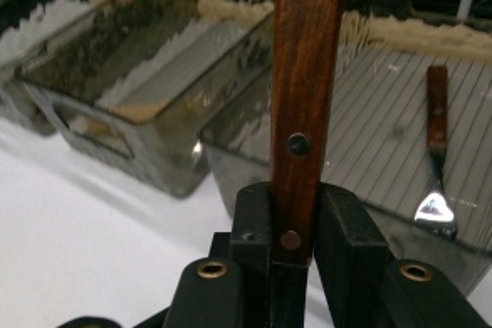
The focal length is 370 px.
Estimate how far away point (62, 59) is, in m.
0.34
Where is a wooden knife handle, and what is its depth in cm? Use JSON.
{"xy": [308, 2], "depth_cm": 7.5}
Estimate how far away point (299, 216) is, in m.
0.09
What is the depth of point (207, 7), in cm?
44.7
